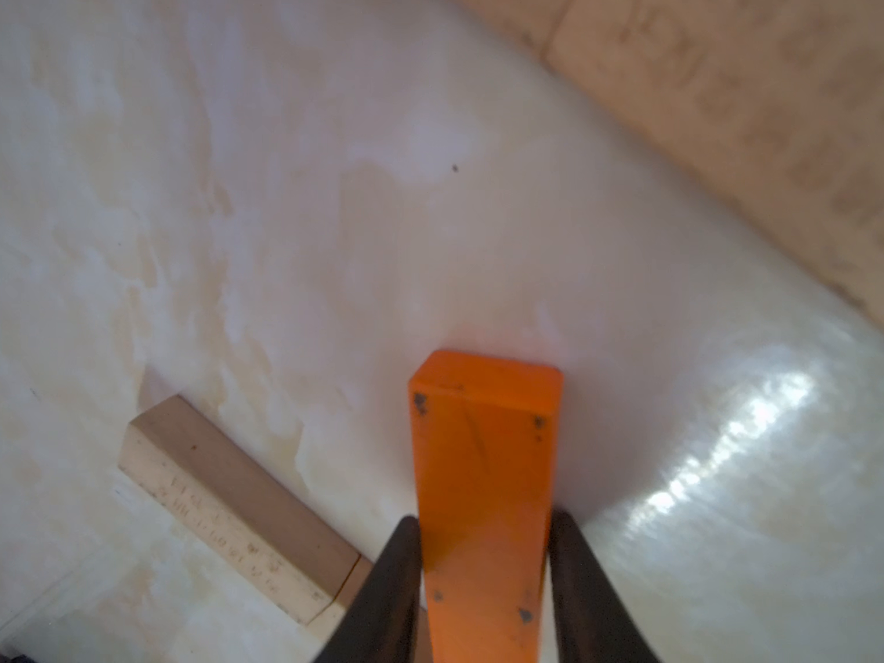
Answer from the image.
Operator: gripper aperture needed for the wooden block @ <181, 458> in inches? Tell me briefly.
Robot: Something like 1.0 inches.
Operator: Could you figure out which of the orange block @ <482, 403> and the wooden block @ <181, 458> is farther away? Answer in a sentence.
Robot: The farther one is the wooden block.
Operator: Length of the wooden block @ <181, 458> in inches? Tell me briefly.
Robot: Roughly 2.9 inches at its longest.
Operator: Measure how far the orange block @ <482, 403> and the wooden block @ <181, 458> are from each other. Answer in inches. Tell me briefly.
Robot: 3.9 inches
